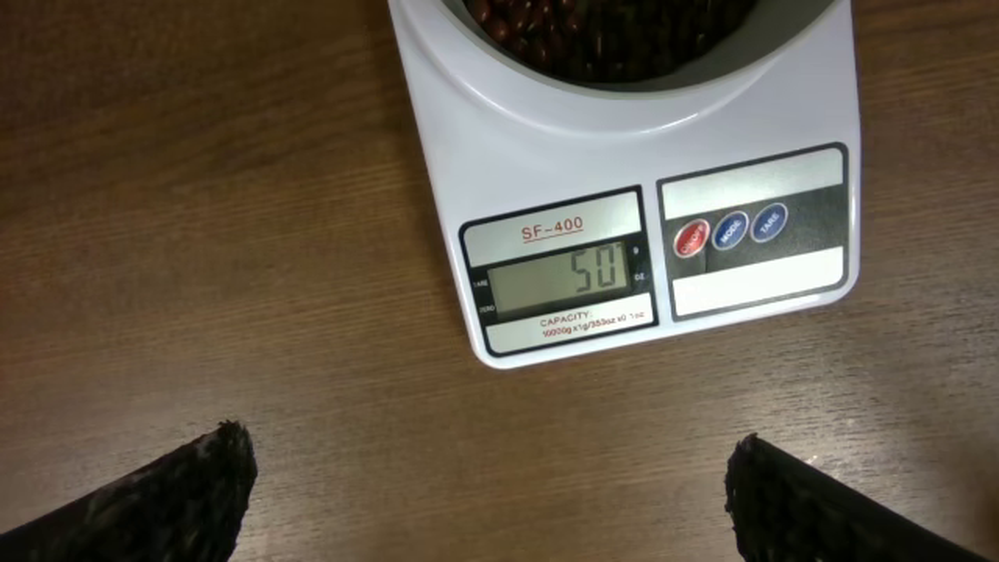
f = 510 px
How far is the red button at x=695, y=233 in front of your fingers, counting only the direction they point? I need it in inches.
About 4.2 inches.

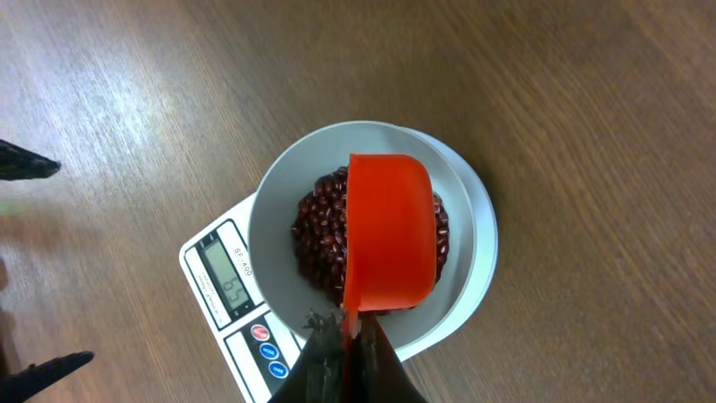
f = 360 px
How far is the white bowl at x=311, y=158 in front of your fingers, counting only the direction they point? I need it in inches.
About 5.2 inches.

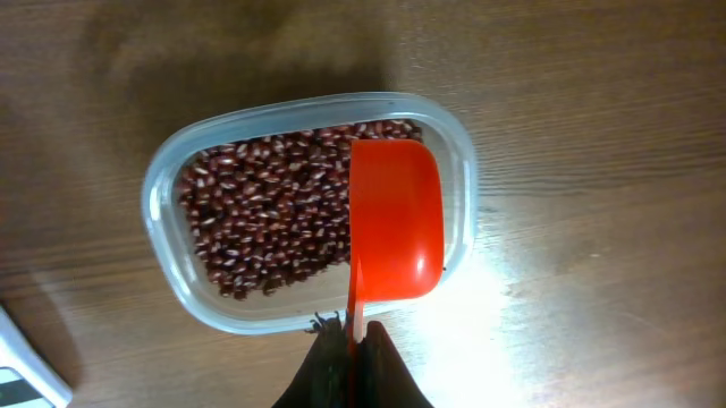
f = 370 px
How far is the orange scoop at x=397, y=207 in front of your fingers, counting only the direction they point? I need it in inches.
About 1.2 inches.

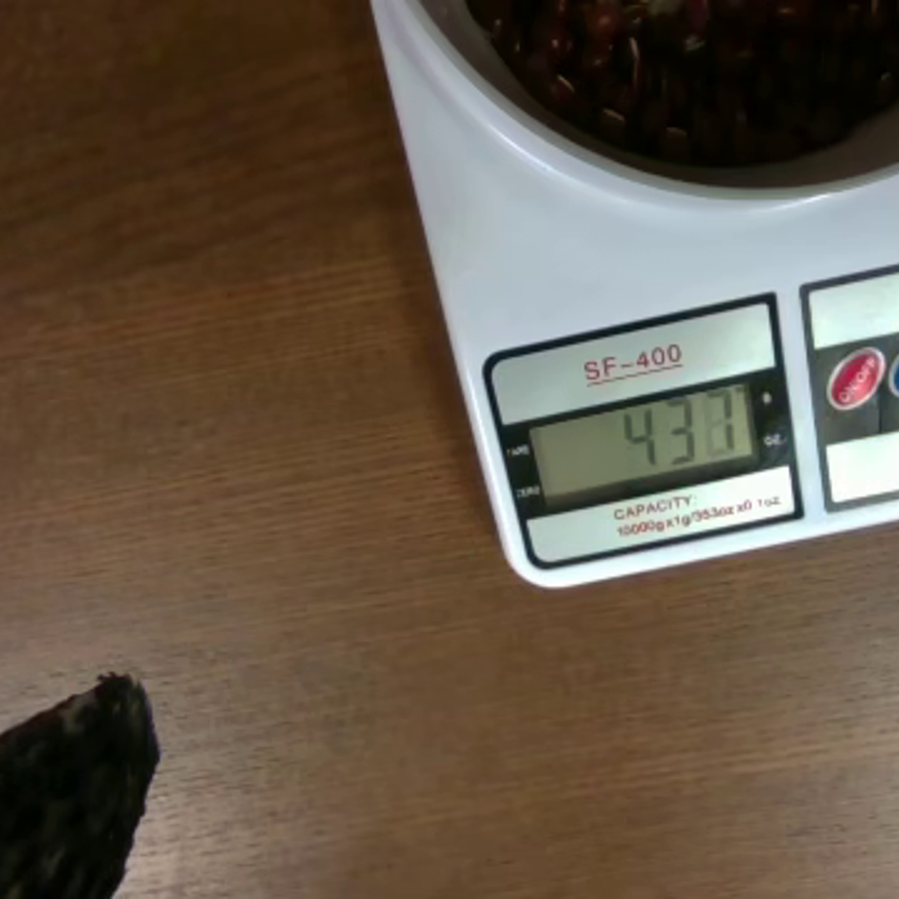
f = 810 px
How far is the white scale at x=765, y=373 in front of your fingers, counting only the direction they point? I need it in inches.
About 4.2 inches.

